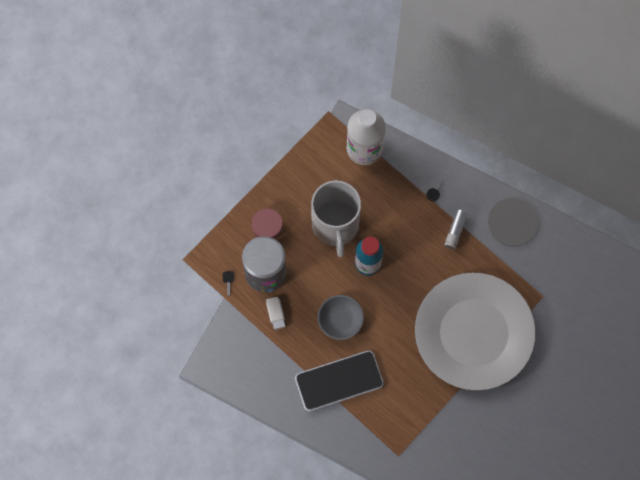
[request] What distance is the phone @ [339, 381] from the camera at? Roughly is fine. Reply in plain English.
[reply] Its depth is about 2.7 m.
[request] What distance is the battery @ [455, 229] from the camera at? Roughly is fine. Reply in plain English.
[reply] Its depth is about 2.7 m.
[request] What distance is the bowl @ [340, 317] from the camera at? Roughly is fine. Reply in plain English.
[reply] Its depth is about 2.7 m.
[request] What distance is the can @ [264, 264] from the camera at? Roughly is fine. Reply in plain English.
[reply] Its depth is about 2.6 m.
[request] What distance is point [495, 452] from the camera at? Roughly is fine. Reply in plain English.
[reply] Its depth is about 2.6 m.
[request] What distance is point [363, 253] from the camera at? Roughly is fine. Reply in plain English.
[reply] Its depth is about 2.6 m.
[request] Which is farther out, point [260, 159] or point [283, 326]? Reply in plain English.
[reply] I think point [260, 159].
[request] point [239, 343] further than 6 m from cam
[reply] No.
